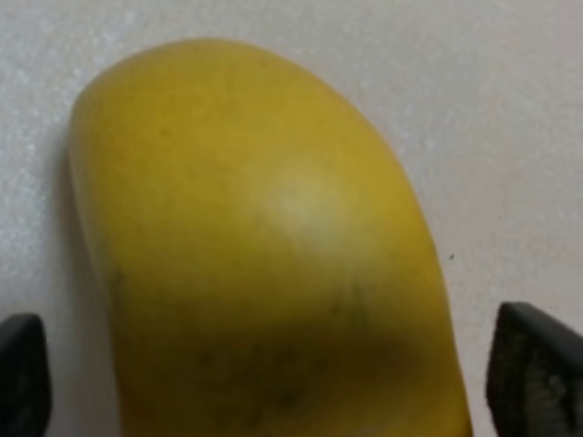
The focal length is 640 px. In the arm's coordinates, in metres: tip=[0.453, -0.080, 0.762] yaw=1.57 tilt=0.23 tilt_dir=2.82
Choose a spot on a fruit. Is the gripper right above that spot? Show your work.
Fruit: pixel (259, 255)
Where the gripper would land: (263, 351)
Gap right in the image ≈ -0.005 m
Gap up in the image ≈ 0.027 m
Image right, in the arm's axes = (cos(yaw), sin(yaw)) = (cos(1.57), sin(1.57)) = (0.001, 1.000)
Image up, in the arm's axes = (-sin(yaw), cos(yaw)) = (-1.000, 0.001)
Move = gap right × image right + gap up × image up = -0.005 × (0.001, 1.000) + 0.027 × (-1.000, 0.001) = (-0.027, -0.005) m
Goal = tip + move = (0.453, -0.080) + (-0.027, -0.005) = (0.426, -0.085) m
Length of the move = √((-0.027)² + (-0.005)²) = 0.027 m
Lined up (within 0.02 m)? 0.027 ≥ 0.02, so no
